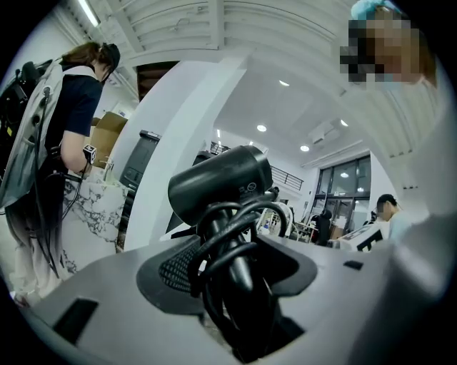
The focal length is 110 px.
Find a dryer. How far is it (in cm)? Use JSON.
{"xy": [222, 177], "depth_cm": 10.4}
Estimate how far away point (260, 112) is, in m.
4.70
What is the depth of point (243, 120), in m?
5.54
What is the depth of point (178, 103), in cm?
112.8
